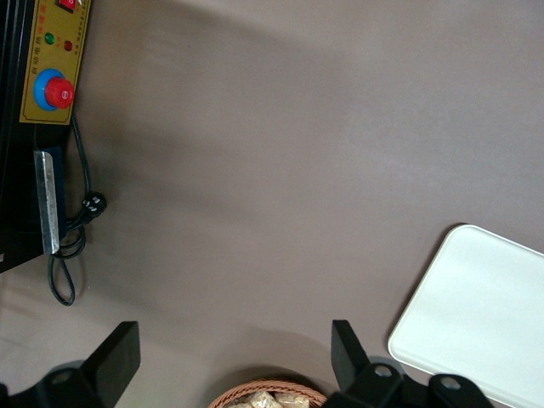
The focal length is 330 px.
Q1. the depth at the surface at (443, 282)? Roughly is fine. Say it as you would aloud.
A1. Fifty-two centimetres

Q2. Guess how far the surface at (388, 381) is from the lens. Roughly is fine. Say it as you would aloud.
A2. Nine centimetres

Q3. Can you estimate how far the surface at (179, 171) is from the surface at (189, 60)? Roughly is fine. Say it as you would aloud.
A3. Sixteen centimetres

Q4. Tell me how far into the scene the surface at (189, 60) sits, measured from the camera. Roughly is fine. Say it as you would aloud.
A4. Forty-eight centimetres

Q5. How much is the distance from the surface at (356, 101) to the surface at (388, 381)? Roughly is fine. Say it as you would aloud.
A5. Forty-four centimetres

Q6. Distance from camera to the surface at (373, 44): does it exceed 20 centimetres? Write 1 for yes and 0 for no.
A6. 1

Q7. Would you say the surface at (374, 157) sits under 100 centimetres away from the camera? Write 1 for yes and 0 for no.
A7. 1

